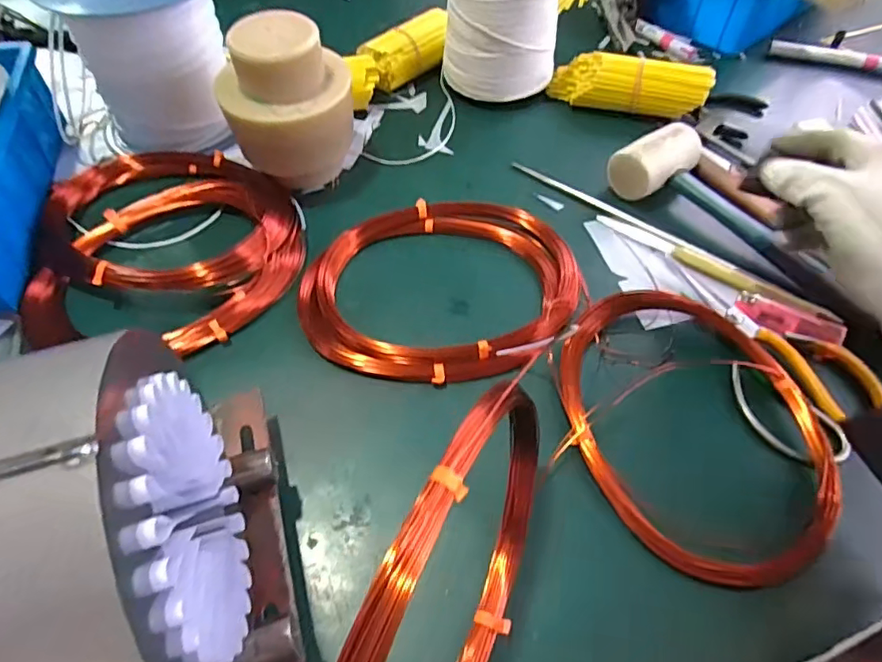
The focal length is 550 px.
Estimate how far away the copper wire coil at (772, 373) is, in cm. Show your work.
Endpoints: (602, 298), (797, 574)
True size ≈ 22.8 cm
Apparent size = √((797 − 602)² + (574 − 298)²) = 338 px
Depth = focal length × true size / apparent size = 550 × 22.8 / 338 = 37.1 cm
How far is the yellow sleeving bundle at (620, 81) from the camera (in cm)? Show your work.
Endpoints: (554, 73), (710, 93)
True size ≈ 16.1 cm
Apparent size = √((710 − 554)² + (93 − 73)²) = 157 px
Depth = focal length × true size / apparent size = 550 × 16.1 / 157 = 56.4 cm
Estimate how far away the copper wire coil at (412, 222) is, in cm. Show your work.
Endpoints: (300, 283), (580, 299)
True size ≈ 22.3 cm
Apparent size = √((580 − 300)² + (299 − 283)²) = 280 px
Depth = focal length × true size / apparent size = 550 × 22.3 / 280 = 43.8 cm
